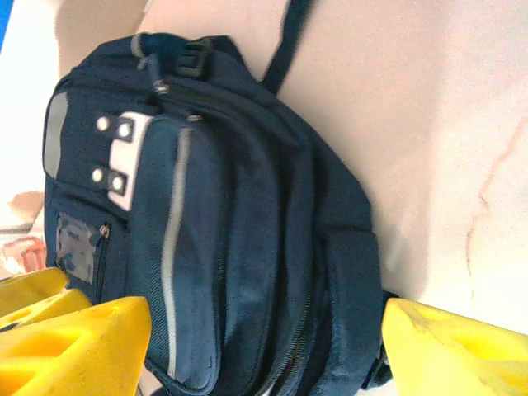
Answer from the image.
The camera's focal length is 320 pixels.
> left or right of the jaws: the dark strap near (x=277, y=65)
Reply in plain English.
It's right for the dark strap near (x=277, y=65).
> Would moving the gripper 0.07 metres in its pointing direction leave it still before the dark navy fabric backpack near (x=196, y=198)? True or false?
true
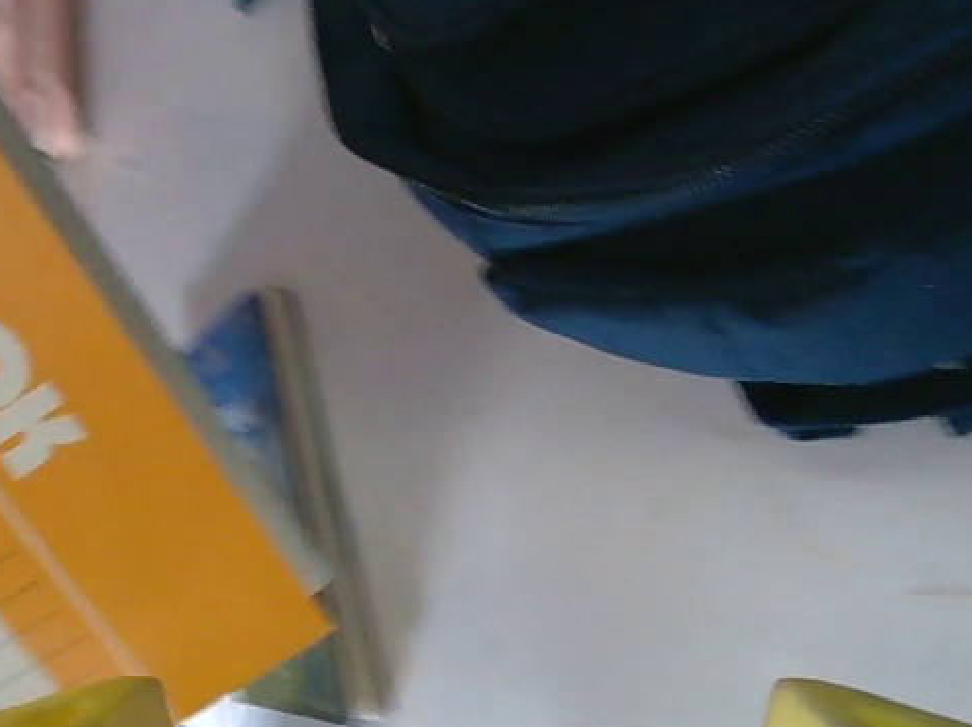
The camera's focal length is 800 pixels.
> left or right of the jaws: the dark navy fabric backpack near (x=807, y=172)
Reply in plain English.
It's right for the dark navy fabric backpack.
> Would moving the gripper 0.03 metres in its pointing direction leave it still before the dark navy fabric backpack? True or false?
true
